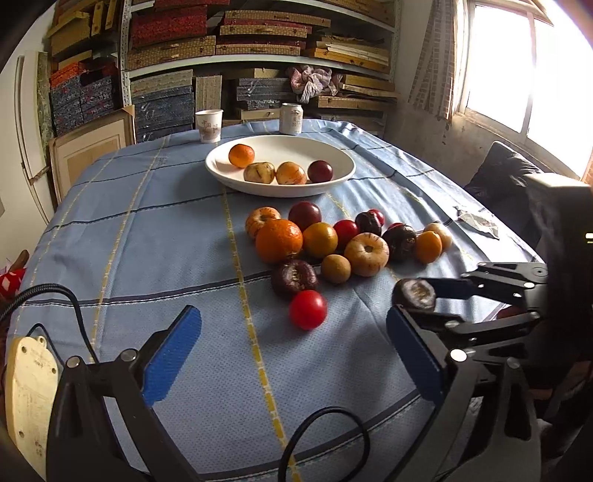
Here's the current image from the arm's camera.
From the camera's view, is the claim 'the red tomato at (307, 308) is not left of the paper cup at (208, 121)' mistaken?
No.
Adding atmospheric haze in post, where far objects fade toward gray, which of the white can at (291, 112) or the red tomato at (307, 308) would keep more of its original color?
The red tomato.
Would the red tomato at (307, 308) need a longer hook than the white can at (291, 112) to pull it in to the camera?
No.
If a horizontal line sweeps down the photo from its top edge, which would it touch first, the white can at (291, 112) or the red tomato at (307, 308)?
The white can.
